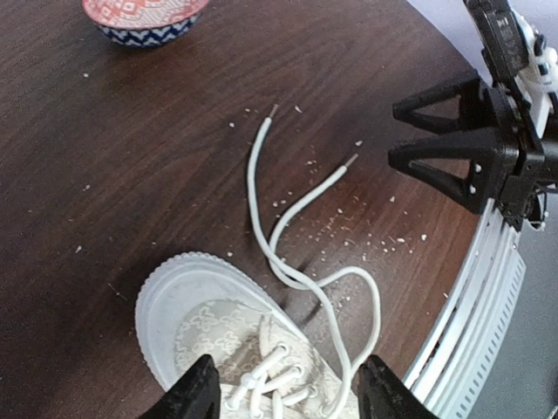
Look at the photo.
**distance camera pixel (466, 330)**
27.4 centimeters

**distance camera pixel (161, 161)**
21.5 centimeters

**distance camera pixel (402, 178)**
28.9 centimeters

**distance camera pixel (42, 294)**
16.1 centimeters

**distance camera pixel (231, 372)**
15.6 centimeters

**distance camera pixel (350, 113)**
28.6 centimeters

